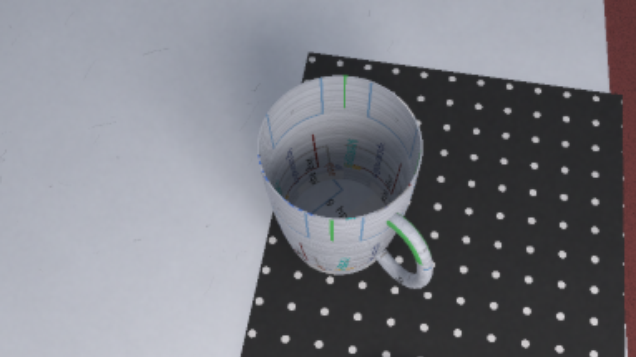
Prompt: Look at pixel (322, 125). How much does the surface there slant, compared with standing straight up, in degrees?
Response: 3

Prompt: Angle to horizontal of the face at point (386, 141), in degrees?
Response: 87

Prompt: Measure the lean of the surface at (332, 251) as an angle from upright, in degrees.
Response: 4

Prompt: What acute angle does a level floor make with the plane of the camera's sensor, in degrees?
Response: 27

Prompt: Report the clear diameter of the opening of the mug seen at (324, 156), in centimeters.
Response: 9.6

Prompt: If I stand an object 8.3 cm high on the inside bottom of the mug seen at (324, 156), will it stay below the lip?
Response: yes

